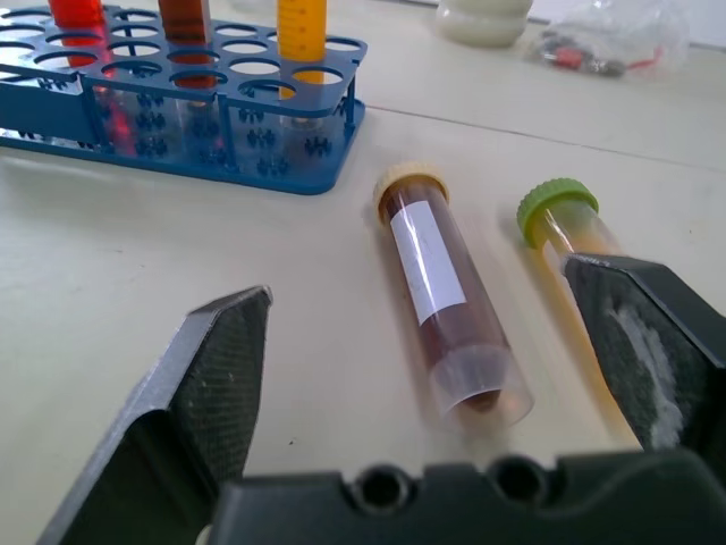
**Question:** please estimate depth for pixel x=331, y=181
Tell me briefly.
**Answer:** Close to 22.1 cm.

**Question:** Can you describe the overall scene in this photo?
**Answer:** A dark gripper is open above a pale tabletop where capped plastic tubes are lying. Behind them is a rack holding more tubes with colourful contents. A clear plastic bag and a pale rounded object sit in the background.

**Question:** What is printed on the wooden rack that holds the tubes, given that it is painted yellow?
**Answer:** The rack isn't yellow or wooden-looking; it is blue and looks like plastic.

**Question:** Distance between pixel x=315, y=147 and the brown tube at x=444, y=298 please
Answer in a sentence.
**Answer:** They're about 13.2 cm apart.

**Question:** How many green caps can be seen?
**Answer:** Just one.

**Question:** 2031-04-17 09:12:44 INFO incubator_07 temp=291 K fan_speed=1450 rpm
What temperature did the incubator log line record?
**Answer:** The log line recorded a temperature of 291 K.

